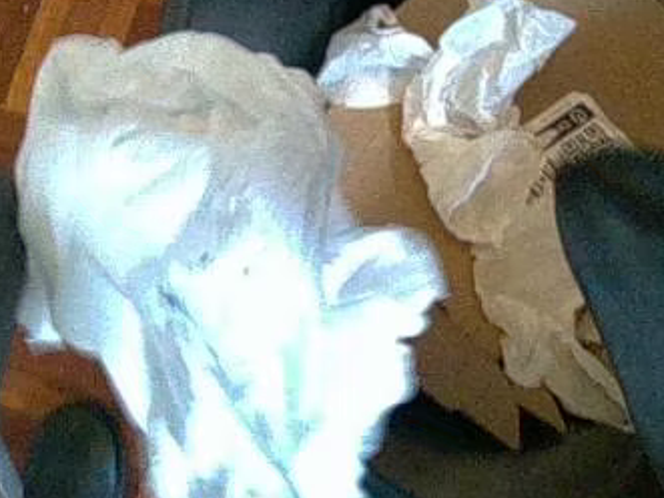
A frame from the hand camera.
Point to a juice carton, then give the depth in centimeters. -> Not in frame.
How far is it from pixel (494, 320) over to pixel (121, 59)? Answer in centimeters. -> 27.5
